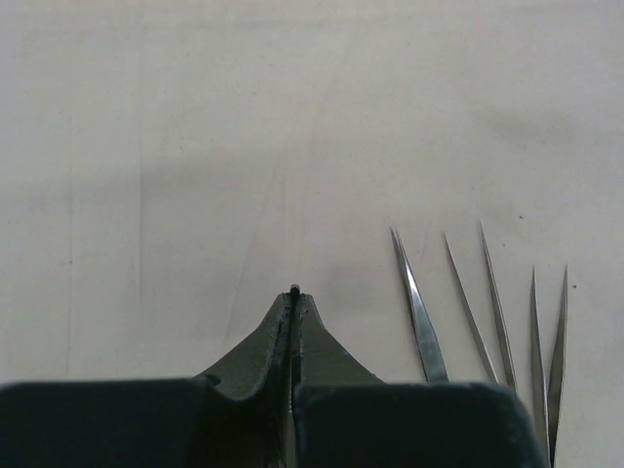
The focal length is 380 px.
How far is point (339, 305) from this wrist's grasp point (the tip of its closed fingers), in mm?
42

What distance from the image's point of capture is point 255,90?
17.2cm

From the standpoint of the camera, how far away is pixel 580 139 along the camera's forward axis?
174 mm

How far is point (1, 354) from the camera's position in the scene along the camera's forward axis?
18.9 cm

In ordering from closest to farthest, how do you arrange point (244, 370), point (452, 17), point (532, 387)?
point (244, 370) → point (452, 17) → point (532, 387)

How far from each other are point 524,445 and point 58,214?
0.681 feet

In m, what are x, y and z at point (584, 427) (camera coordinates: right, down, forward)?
(0.135, 0.097, 0.191)

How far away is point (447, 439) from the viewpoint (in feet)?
0.101

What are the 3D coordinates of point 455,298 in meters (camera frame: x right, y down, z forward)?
(0.067, 0.030, 0.183)

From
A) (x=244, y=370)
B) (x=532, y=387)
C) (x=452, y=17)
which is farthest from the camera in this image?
(x=532, y=387)

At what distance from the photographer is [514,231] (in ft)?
0.588

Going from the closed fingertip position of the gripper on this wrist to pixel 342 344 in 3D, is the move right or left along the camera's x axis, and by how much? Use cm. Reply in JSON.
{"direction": "right", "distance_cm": 2.0}

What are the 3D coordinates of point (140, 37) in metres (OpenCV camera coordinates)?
(-0.080, -0.090, 0.170)

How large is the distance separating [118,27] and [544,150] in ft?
0.664

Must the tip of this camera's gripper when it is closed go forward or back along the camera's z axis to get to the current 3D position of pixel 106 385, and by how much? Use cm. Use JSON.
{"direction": "back", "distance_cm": 11.5}

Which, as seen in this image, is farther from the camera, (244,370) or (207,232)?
(207,232)

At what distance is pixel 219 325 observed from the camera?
18.6cm

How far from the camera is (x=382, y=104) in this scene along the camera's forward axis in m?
0.173

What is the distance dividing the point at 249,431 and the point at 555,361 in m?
0.191

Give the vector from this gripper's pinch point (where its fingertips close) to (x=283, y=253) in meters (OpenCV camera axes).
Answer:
(-0.009, -0.016, 0.033)

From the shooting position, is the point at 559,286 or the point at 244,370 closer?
the point at 244,370

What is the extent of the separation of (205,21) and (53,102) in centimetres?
8.0

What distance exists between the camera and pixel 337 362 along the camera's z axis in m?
0.083

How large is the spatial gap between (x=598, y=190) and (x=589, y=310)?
0.058 m

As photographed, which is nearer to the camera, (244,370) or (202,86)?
(244,370)

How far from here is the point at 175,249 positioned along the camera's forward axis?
18.2 centimetres

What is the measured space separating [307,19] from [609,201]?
0.163 metres
